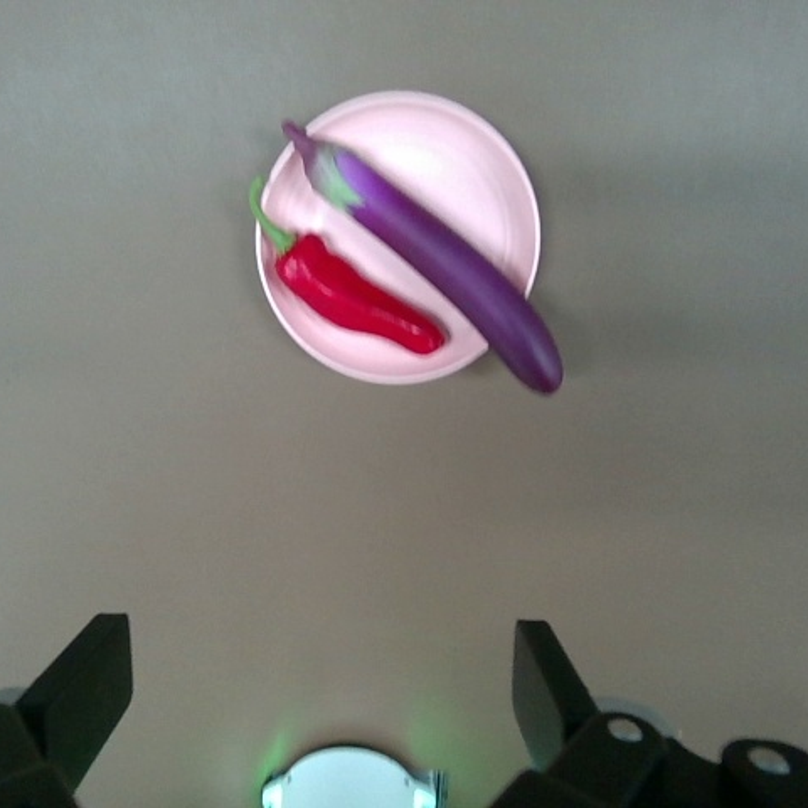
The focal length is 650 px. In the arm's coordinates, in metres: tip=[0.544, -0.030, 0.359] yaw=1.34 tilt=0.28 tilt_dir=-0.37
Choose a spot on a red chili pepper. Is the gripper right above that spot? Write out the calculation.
Red chili pepper: pixel (312, 270)
Where the gripper would land: (365, 333)
Error right in the image ≈ -0.035 m
Error up in the image ≈ 0.046 m
Image right, in the arm's axes = (cos(yaw), sin(yaw)) = (cos(1.34), sin(1.34)) = (0.229, 0.973)
Image up, in the arm's axes = (-sin(yaw), cos(yaw)) = (-0.973, 0.229)
Move = error right · image right + error up · image up = -0.035 · (0.229, 0.973) + 0.046 · (-0.973, 0.229) = (-0.053, -0.024) m
New position = tip + move = (0.544, -0.030) + (-0.053, -0.024) = (0.491, -0.054) m
Distance to move = √((-0.053)² + (-0.024)²) = 0.058 m
Lined up (within 0.02 m)? 0.058 ≥ 0.02, so no
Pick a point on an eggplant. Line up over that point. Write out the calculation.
Eggplant: pixel (477, 287)
Where the gripper would land: (365, 333)
Error right in the image ≈ 0.077 m
Error up in the image ≈ 0.037 m
Image right, in the arm's axes = (cos(yaw), sin(yaw)) = (cos(1.34), sin(1.34)) = (0.229, 0.973)
Image up, in the arm's axes = (-sin(yaw), cos(yaw)) = (-0.973, 0.229)
Move = error right · image right + error up · image up = 0.077 · (0.229, 0.973) + 0.037 · (-0.973, 0.229) = (-0.018, 0.083) m
New position = tip + move = (0.544, -0.030) + (-0.018, 0.083) = (0.526, 0.053) m
Distance to move = √((-0.018)² + 0.083²) = 0.085 m
Lined up to begin with (within 0.02 m)? 0.085 ≥ 0.02, so no
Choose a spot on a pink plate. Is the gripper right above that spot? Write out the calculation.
Pink plate: pixel (419, 138)
Where the gripper would land: (365, 333)
Error right in the image ≈ 0.040 m
Error up in the image ≈ 0.130 m
Image right, in the arm's axes = (cos(yaw), sin(yaw)) = (cos(1.34), sin(1.34)) = (0.229, 0.973)
Image up, in the arm's axes = (-sin(yaw), cos(yaw)) = (-0.973, 0.229)
Move = error right · image right + error up · image up = 0.040 · (0.229, 0.973) + 0.130 · (-0.973, 0.229) = (-0.117, 0.069) m
New position = tip + move = (0.544, -0.030) + (-0.117, 0.069) = (0.427, 0.039) m
Distance to move = √((-0.117)² + 0.069²) = 0.136 m
Lined up (within 0.02 m)? 0.136 ≥ 0.02, so no
